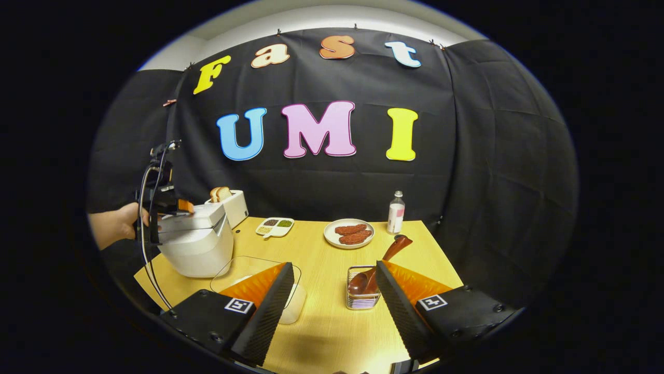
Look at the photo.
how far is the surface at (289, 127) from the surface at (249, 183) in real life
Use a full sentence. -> Going straight from the surface at (249, 183) to the surface at (289, 127) covers 400 mm.
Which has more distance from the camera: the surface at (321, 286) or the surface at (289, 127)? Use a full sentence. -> For the surface at (289, 127) versus the surface at (321, 286), the deeper object is the surface at (289, 127).
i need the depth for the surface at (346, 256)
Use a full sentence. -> The scene depth at the surface at (346, 256) is 515 mm.
